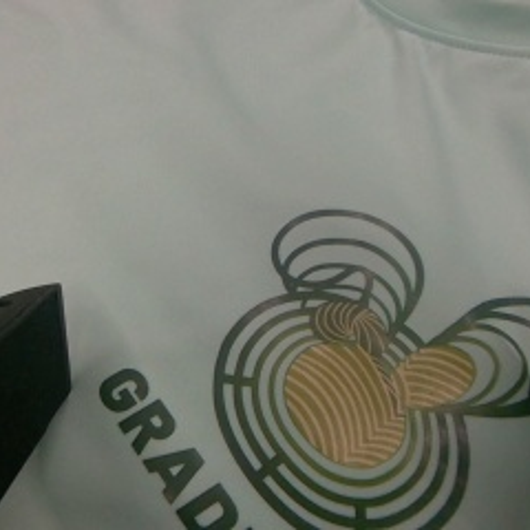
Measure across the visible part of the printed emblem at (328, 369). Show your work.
Physical span ≈ 4.9 cm
Edges: (237, 323), (466, 438)
Apparent span = √((466 − 237)² + (438 − 323)²) = 256 px
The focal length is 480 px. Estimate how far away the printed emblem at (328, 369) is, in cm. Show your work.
Depth = focal length × physical span ÷ apparent span = 480 × 4.9 ÷ 256 = 9.2 cm
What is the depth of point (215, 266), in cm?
10.7
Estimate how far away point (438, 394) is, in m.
0.09
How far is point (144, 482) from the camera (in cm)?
8.6
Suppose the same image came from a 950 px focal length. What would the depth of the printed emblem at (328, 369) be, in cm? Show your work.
Depth = focal length × physical span ÷ apparent span = 950 × 4.9 ÷ 256 = 18.2 cm
